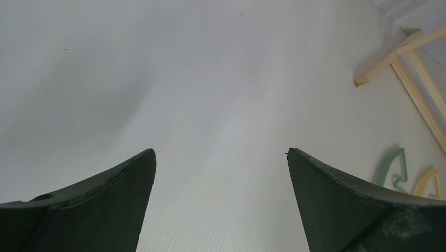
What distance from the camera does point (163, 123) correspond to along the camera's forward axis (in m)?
0.235

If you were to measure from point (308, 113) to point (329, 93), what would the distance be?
0.062 metres

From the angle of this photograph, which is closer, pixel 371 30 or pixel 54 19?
pixel 54 19

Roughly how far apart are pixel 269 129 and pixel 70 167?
8.52 inches

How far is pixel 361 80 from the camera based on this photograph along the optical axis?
38.0cm

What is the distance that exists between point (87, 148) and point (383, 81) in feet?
1.615

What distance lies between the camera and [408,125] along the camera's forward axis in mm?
427

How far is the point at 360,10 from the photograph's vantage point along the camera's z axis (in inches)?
17.72

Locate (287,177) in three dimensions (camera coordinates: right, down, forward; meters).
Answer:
(0.080, 0.063, 0.285)

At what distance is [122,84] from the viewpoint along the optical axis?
227 mm

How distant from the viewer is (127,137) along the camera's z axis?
21.8 centimetres

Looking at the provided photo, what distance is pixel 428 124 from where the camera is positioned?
1.484 feet

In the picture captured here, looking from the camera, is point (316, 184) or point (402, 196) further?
point (316, 184)

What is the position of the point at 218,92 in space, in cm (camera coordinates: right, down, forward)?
(-0.7, -4.1, 27.1)

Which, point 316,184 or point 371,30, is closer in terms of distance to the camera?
point 316,184

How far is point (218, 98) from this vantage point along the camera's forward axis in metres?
0.269

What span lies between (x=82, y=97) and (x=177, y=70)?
99 millimetres
